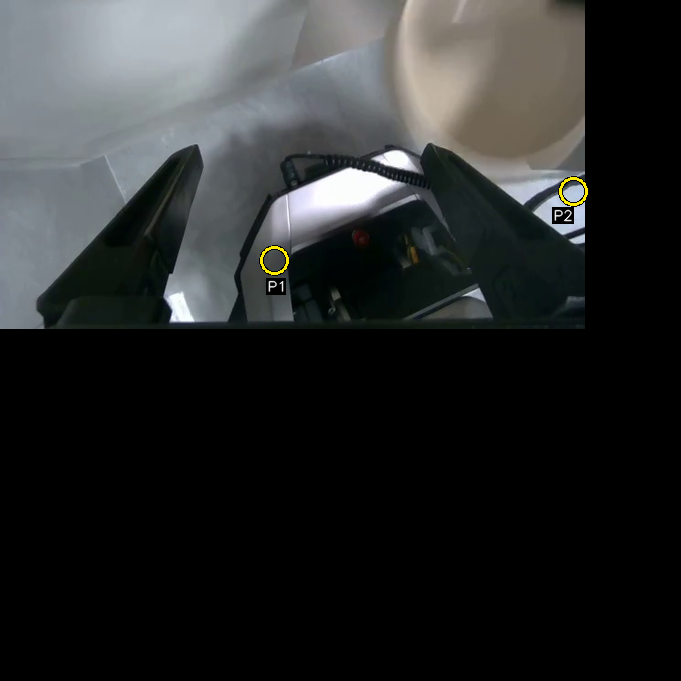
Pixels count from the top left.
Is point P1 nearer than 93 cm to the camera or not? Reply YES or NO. YES
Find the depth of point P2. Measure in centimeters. 83.7 cm
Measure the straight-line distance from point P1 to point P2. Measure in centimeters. 90.7 cm
